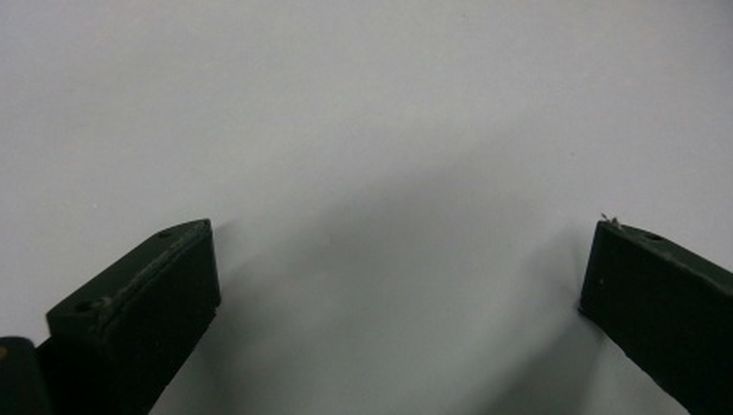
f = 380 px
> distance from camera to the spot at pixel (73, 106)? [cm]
13.8 centimetres
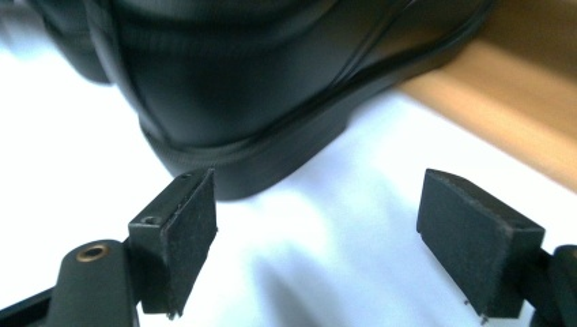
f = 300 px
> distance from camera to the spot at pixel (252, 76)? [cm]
11.4 centimetres
